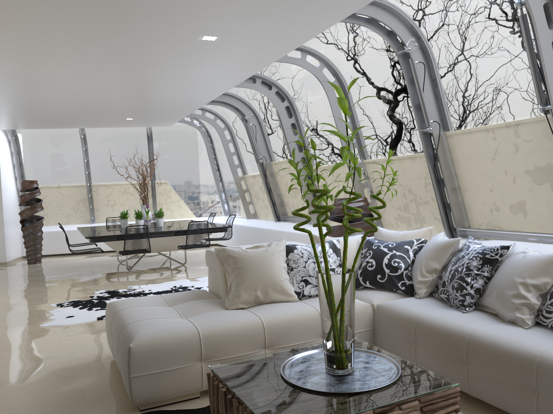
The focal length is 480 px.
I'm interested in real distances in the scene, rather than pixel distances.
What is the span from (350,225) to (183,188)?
7.57 meters

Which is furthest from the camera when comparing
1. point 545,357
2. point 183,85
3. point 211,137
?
point 211,137

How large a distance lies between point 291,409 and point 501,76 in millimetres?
3816

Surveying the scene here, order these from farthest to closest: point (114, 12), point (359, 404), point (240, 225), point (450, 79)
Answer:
point (240, 225) → point (450, 79) → point (114, 12) → point (359, 404)

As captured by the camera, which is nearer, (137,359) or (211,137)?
(137,359)

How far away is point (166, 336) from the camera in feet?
10.1

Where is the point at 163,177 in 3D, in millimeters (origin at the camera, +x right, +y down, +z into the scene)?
(-2899, -754, 12273)

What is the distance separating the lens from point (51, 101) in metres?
7.43

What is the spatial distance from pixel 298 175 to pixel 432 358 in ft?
5.25

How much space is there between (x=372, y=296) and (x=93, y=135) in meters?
9.62

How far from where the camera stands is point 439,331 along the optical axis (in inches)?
122

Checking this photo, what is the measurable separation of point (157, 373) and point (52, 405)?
820mm

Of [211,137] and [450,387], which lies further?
[211,137]

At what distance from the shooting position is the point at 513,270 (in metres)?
3.06

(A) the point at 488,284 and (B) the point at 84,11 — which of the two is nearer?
(A) the point at 488,284

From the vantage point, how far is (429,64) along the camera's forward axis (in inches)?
204

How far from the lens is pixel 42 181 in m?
11.7

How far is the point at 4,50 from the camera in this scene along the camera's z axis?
15.9ft

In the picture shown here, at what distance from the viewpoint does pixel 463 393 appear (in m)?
3.10

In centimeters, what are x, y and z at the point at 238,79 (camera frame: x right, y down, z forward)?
(-52, -174, 653)

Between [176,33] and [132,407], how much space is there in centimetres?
329

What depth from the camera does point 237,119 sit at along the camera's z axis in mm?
10190

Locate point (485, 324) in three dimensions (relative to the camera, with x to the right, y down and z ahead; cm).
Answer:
(130, 73, 298)
